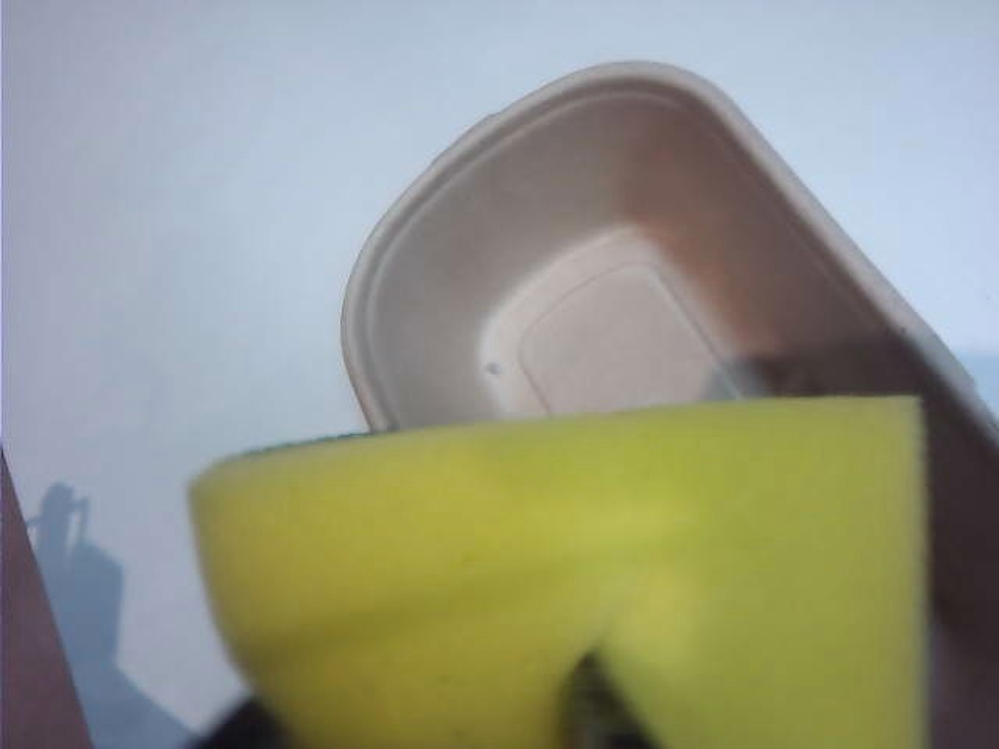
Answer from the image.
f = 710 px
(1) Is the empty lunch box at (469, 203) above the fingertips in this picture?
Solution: Yep
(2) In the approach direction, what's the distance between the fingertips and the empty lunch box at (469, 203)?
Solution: 5.1 inches
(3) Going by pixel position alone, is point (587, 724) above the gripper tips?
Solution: Nope
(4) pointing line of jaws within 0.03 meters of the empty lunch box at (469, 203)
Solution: Yep
